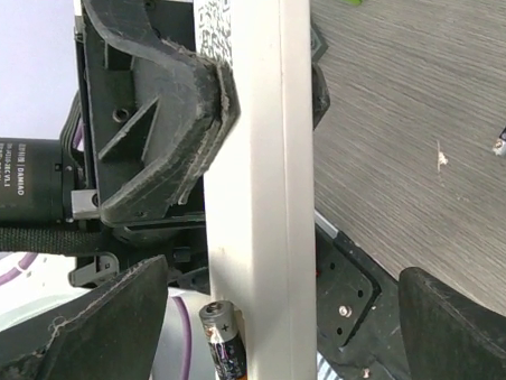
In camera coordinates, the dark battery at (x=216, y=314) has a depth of 13 cm.
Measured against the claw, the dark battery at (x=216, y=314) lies left.
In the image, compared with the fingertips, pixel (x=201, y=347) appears lower.
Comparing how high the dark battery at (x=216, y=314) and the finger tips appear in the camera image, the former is lower.
